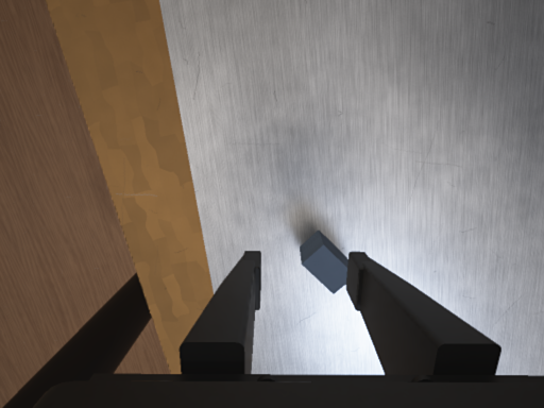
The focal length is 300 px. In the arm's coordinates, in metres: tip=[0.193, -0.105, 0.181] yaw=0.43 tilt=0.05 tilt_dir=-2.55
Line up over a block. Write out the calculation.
Block: at (324, 261)
Spot straight below the gripper: (296, 215)
Error right in the picture ≈ 0.018 m
Error up in the picture ≈ -0.024 m
Picture right, in the arm's axes = (cos(yaw), sin(yaw)) = (cos(0.43), sin(0.43)) = (0.909, 0.417)
Picture up, in the arm's axes = (-sin(yaw), cos(yaw)) = (-0.417, 0.909)
Move = error right × picture right + error up × picture up = 0.018 × (0.909, 0.417) + (-0.024) × (-0.417, 0.909) = (0.026, -0.014) m
Target = tip + move = (0.193, -0.105) + (0.026, -0.014) = (0.219, -0.119) m
Distance to move = √(0.026² + (-0.014)²) = 0.030 m
Lined up before moving (within 0.02 m)? 0.030 ≥ 0.02, so no
